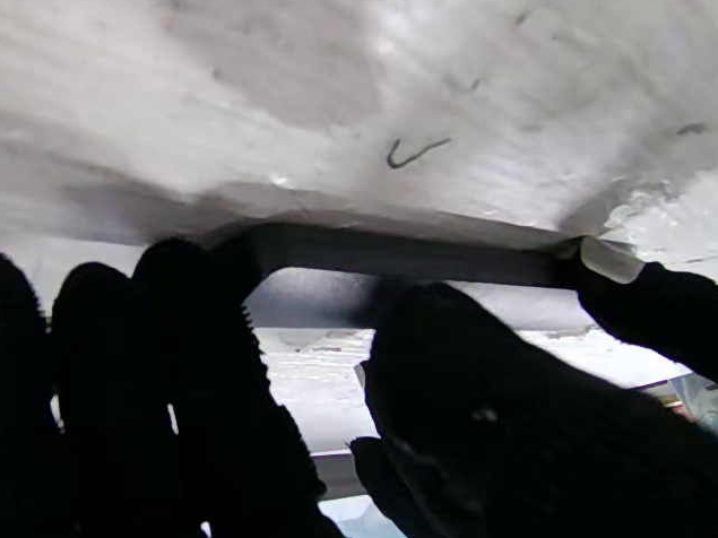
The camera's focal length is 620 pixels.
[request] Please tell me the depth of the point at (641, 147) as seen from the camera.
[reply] The estimated depth of the point at (641, 147) from the camera is 14.1 cm.
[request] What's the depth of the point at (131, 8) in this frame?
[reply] Measured from the camera, the point at (131, 8) is 6.3 cm away.
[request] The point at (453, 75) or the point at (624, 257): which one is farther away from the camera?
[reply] Of the point at (453, 75) and the point at (624, 257), the more distant from the viewpoint is the point at (624, 257).
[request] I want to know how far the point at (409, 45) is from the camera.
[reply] The distance from the camera to the point at (409, 45) is 8.5 cm.
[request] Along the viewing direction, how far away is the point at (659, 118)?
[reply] The camera is separated from the point at (659, 118) by 13.1 cm.
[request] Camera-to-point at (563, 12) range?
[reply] The camera sees the point at (563, 12) at a depth of 9.0 cm.
